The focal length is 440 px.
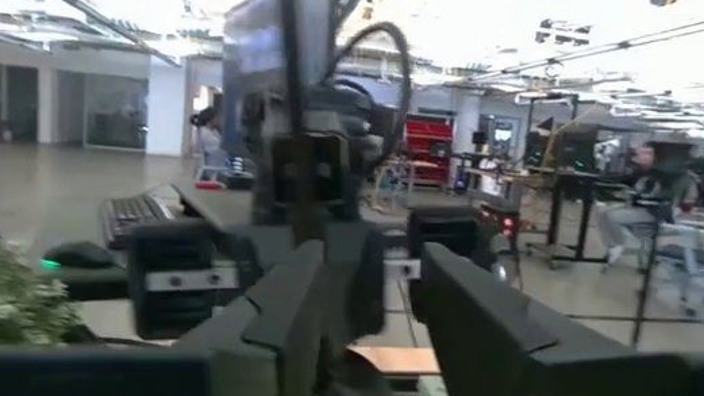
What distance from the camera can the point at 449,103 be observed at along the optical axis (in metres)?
4.955

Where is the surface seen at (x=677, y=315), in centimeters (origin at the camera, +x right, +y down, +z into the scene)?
(245.9, 88.7, 345.6)

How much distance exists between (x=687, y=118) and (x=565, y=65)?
1376mm

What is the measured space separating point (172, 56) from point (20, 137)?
77.27 inches

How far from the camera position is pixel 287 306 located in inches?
2.80

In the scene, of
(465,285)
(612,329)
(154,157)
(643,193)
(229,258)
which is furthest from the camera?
(154,157)

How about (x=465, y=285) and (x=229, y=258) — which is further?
(x=229, y=258)

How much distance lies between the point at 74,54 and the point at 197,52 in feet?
4.461

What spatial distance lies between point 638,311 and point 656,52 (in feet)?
9.446

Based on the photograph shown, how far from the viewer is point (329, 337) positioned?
204 millimetres

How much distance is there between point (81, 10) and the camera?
4545 mm

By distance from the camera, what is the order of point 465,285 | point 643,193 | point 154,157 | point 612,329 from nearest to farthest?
point 465,285
point 612,329
point 643,193
point 154,157

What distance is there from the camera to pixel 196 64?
15.689 ft

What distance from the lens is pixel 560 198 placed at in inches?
184.68

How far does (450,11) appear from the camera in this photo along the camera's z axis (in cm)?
467.5

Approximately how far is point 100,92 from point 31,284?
17.018 feet

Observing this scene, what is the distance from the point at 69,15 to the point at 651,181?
6.298m

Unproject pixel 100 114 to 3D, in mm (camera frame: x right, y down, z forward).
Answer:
(-2840, -945, 4791)

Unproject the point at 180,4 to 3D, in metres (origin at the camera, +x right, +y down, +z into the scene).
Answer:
(-1.877, -2.111, 4.642)

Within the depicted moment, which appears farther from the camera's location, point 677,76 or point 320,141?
point 677,76

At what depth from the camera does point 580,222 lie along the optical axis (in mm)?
4629

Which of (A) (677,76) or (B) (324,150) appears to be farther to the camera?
(A) (677,76)

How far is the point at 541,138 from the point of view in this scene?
474.0 centimetres
